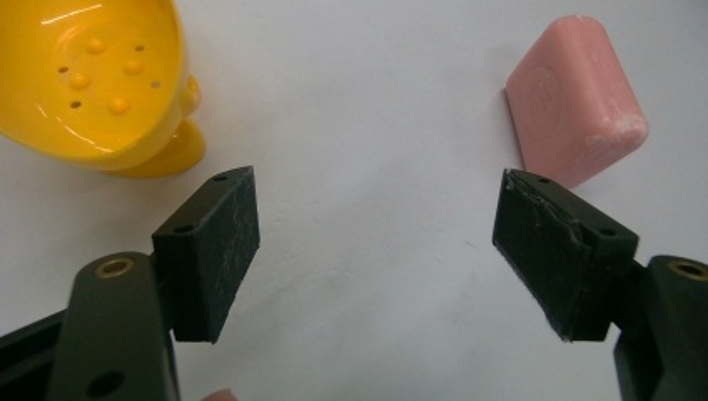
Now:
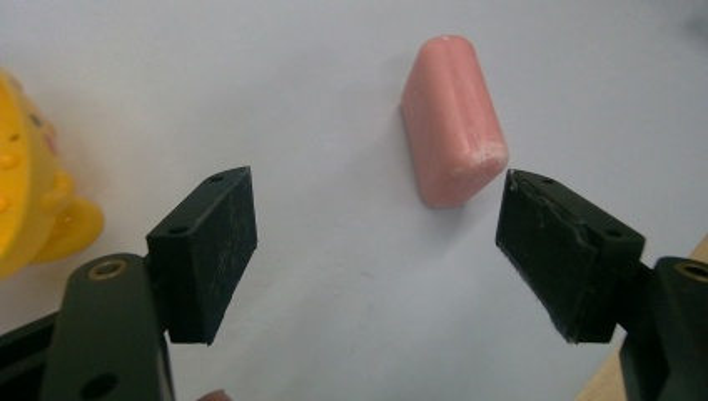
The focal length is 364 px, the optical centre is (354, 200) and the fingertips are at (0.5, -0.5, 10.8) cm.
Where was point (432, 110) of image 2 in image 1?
[563, 81]
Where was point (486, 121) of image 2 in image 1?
[624, 94]
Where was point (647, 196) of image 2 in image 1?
out of view
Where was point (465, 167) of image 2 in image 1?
[605, 135]
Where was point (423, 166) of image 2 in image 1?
[537, 142]
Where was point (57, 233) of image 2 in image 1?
[168, 144]
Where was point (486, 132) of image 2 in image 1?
[626, 105]
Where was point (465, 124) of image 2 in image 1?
[603, 94]
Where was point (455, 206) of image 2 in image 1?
[573, 183]
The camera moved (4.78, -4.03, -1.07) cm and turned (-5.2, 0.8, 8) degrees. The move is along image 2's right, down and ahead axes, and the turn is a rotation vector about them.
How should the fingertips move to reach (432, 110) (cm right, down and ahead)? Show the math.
Match in image 1: (563, 81)
Lens distortion: small
With the camera's turn undone = (563, 81) rotated by (5.2, -0.8, -8) degrees = (543, 15)
Parallax in x = 543 − 432 = 111 px
Pixels from centre = 543 − 354 = 189 px
Depth = (focal length × move right − pixels from centre × move ahead) ÷ parallax = (364 × 4.78 − 189 × (-1.07)) ÷ 111 = (1739.92 − (-202.23)) ÷ 111 = 1942.15 ÷ 111 = 17.5 cm
Right of the camera = (x − centre x) × depth ÷ focal length = (432 − 354) × 17.5 ÷ 364 = 3.8 cm
Down from the camera = (y − centre y) × depth ÷ focal length = (110 − 200) × 17.5 ÷ 364 = -4.3 cm
From the fingertips = (right, down, depth) − fingertips = (3.8, -4.3, 17.5) − (0.5, -0.5, 10.8) = (3.3, -3.8, 6.7) cm
Between the fingers? no
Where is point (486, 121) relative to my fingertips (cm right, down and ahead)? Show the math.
Match in image 1: (624, 94)
Lens distortion: small
With the camera's turn undone = (624, 94) rotated by (5.2, -0.8, -8) degrees = (606, 21)
Parallax in x = 606 − 486 = 120 px
Pixels from centre = 606 − 354 = 252 px
Depth = (focal length × move right − pixels from centre × move ahead) ÷ parallax = (364 × 4.78 − 252 × (-1.07)) ÷ 120 = (1739.92 − (-269.64)) ÷ 120 = 2009.56 ÷ 120 = 16.7 cm
Right of the camera = (x − centre x) × depth ÷ focal length = (486 − 354) × 16.7 ÷ 364 = 6.1 cm
Down from the camera = (y − centre y) × depth ÷ focal length = (121 − 200) × 16.7 ÷ 364 = -3.6 cm
From the fingertips = (right, down, depth) − fingertips = (6.1, -3.6, 16.7) − (0.5, -0.5, 10.8) = (5.6, -3.1, 5.9) cm
Between the fingers? no
